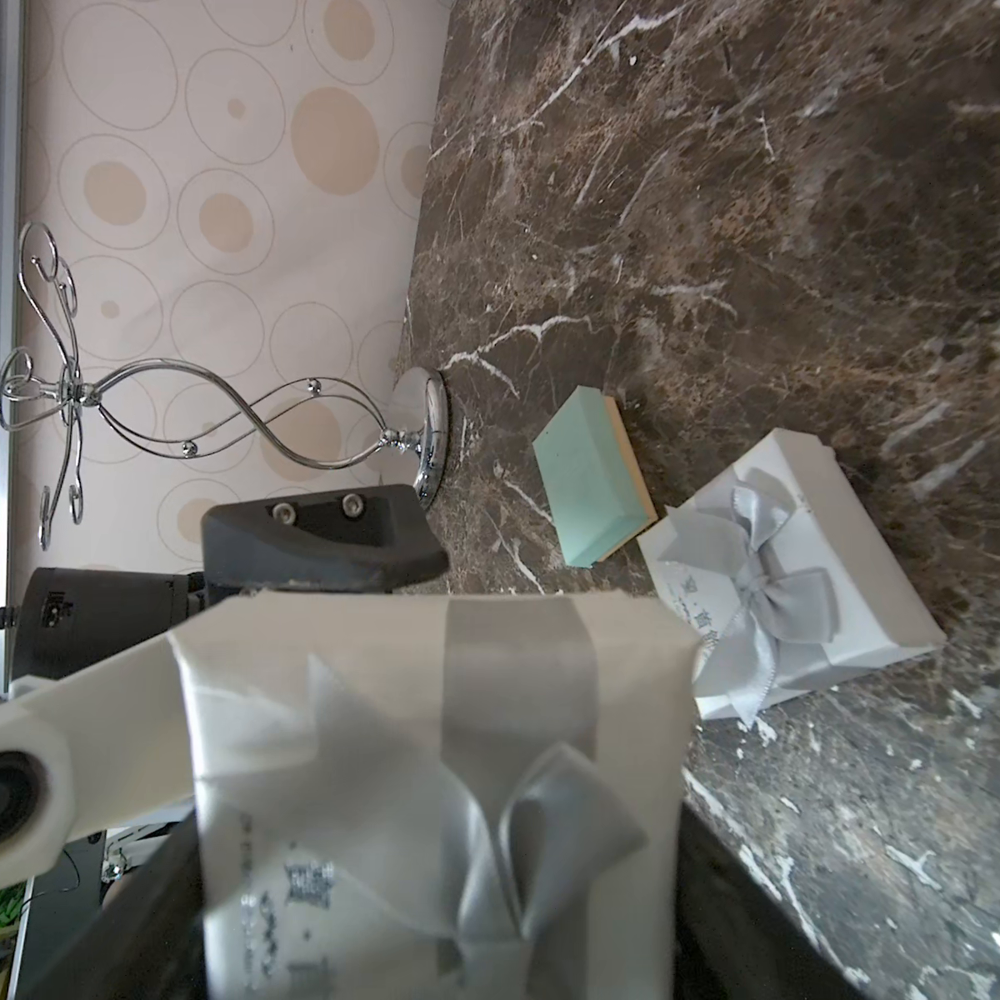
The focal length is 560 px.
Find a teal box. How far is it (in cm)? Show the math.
Location: (587, 477)
Edge pixels: (562, 406), (616, 550)
Size in the image = √((616 - 562)² + (550 - 406)²) = 154 px
True size ≈ 8.2 cm
Distance = focal length · true size / size in the image = 560 · 8.2 / 154 = 29.8 cm
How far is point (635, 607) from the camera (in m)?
0.084
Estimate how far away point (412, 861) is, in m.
0.073
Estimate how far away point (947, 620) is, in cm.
17.7
